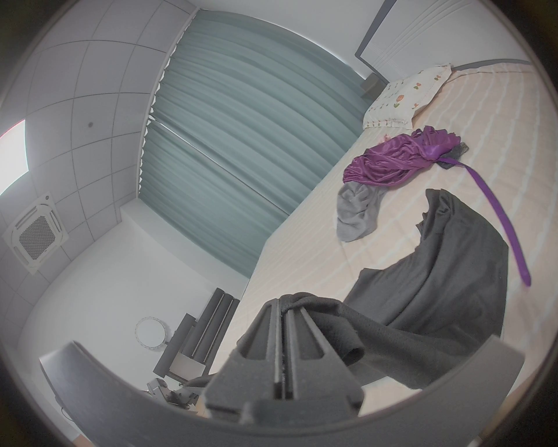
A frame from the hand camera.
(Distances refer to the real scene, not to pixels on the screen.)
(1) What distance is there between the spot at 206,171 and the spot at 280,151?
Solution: around 1.02 metres
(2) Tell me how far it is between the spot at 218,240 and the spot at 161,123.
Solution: around 2.01 metres
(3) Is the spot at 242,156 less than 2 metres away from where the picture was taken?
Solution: yes
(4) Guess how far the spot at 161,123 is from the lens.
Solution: around 1.53 metres
